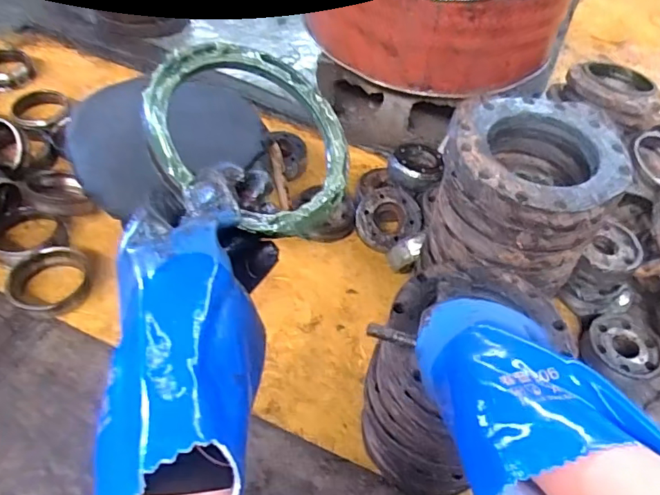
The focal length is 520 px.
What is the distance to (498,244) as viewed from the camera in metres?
0.611

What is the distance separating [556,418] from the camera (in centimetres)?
28.9

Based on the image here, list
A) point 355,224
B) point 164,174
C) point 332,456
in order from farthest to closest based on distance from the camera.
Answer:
1. point 355,224
2. point 332,456
3. point 164,174

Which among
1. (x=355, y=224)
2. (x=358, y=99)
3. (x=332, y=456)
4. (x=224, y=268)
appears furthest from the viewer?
(x=358, y=99)

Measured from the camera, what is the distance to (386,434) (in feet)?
2.137

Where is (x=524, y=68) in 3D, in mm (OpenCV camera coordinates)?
(383, -351, 1021)

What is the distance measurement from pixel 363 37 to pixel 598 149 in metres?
0.523

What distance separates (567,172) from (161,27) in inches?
44.68

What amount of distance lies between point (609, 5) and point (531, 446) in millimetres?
1934

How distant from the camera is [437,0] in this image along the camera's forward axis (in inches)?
34.72

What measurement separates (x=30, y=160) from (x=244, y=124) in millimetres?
527

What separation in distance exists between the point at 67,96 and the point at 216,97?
21.74 inches

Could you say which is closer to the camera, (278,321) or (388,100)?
(278,321)

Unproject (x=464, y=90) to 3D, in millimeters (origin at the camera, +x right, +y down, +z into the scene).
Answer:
(263, -309, 1019)

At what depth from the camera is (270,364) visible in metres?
0.846

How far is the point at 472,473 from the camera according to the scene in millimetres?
288

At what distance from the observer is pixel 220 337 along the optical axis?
9.96 inches

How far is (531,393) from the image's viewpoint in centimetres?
30.6

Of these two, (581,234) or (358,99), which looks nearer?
(581,234)

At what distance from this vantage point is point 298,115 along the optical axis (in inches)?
47.78

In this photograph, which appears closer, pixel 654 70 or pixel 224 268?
pixel 224 268

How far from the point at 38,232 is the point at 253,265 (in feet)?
2.589

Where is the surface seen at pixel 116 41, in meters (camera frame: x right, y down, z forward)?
(-0.545, -0.524, 1.324)
